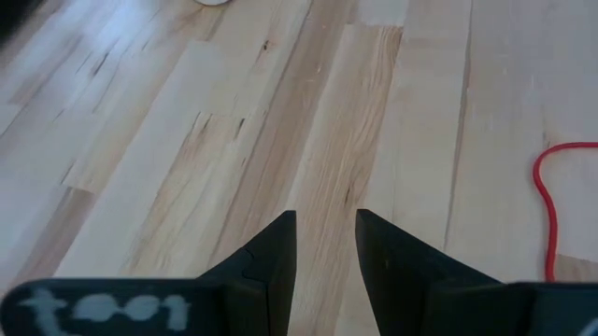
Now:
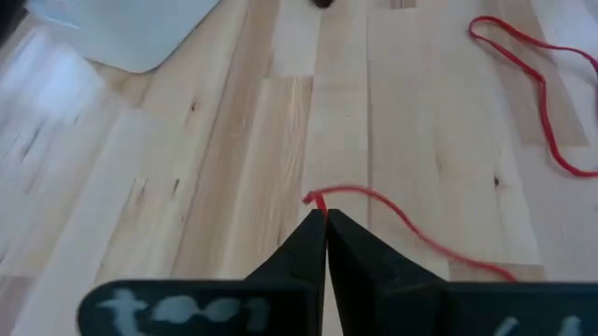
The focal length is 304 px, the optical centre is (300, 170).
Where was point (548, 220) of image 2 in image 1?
out of view
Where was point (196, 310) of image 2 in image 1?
on the gripper
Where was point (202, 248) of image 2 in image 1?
[262, 193]
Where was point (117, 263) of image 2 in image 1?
[174, 194]
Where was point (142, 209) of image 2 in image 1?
[203, 144]
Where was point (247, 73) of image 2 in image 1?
[327, 16]
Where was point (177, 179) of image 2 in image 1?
[243, 119]
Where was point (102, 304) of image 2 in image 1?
on the gripper
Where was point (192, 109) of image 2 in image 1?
[264, 48]
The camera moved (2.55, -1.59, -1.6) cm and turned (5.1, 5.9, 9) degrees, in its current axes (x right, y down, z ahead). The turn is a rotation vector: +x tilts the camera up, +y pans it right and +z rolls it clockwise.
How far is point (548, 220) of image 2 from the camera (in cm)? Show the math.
Same point in image 1: out of view, so can't triangulate
Estimated depth ≈ 16.7 cm
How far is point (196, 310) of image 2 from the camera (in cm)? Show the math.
Same point in image 1: it moves with the camera, so can't triangulate
Estimated depth ≈ 3.6 cm
